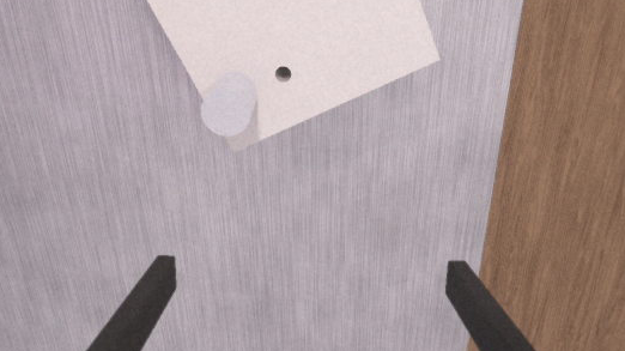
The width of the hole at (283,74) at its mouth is 8 mm.
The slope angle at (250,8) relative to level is 0 deg.
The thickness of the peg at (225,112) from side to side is 21 mm.
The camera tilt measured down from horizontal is 65 deg.
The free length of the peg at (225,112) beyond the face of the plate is 31 mm.
